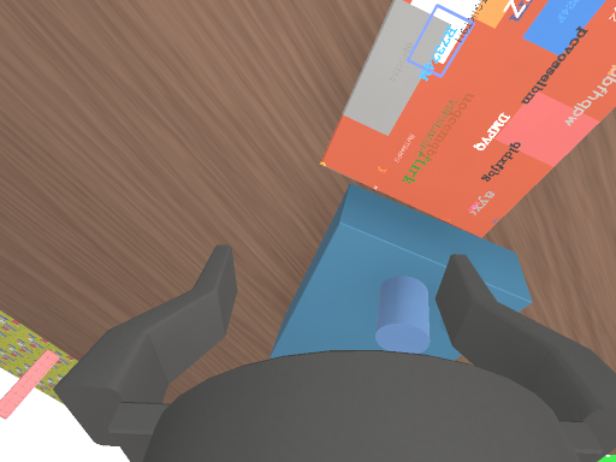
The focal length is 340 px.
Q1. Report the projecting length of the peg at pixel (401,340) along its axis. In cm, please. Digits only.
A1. 3.4

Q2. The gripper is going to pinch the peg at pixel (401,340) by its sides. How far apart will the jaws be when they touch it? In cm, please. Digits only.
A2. 2.8

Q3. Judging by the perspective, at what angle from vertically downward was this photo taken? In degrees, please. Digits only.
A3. 41

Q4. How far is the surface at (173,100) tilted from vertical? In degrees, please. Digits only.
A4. 90

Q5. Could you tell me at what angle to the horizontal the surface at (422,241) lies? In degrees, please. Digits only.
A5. 90

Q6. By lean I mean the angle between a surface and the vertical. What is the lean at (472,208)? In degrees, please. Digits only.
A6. 90

